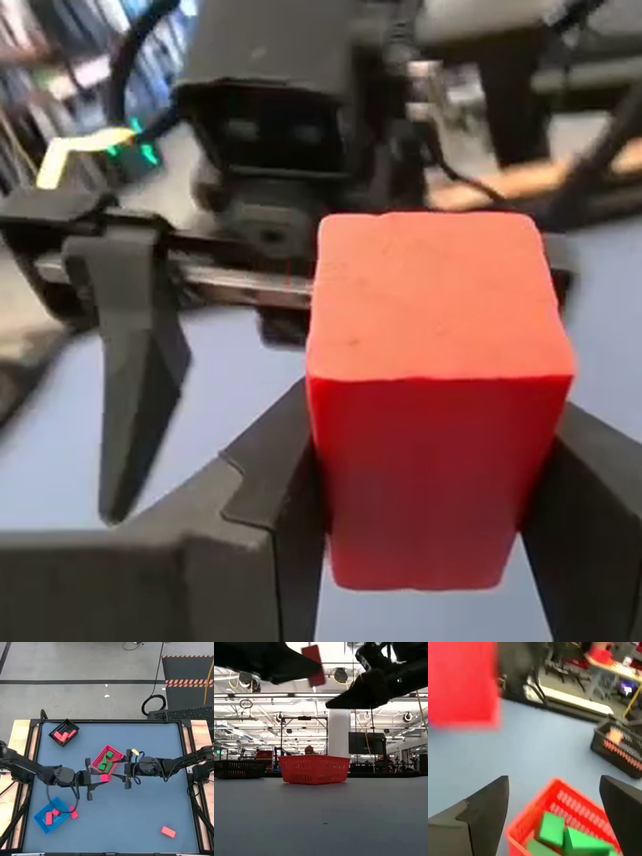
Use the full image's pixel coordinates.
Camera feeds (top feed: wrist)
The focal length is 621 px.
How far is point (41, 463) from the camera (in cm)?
47.4
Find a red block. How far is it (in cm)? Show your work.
Position in the image: (438, 394)
Endpoints: (308, 401), (564, 401)
Size in the image = 564 - 308 = 256 px
Physical size ≈ 3.0 cm
Distance = focal length * physical size / size in the image = 621 * 3.0 / 256 = 7.3 cm
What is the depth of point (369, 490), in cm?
8.6
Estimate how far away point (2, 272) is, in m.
3.679
